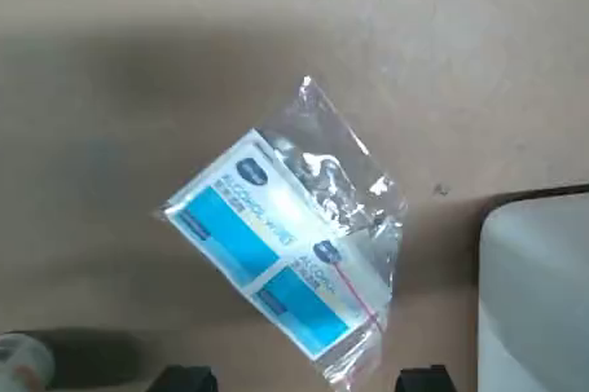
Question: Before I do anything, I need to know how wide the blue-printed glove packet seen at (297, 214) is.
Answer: Roughly 0.107 meters.

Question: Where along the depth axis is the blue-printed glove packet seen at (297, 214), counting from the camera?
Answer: Roughly 0.227 meters.

